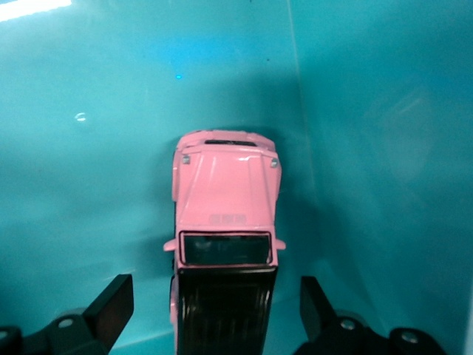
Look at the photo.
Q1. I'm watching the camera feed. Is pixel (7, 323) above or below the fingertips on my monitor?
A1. Below

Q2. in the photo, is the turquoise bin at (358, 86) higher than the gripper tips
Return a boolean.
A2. True

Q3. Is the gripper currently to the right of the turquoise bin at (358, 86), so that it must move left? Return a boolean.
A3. False

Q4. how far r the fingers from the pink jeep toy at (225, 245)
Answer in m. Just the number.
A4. 0.049

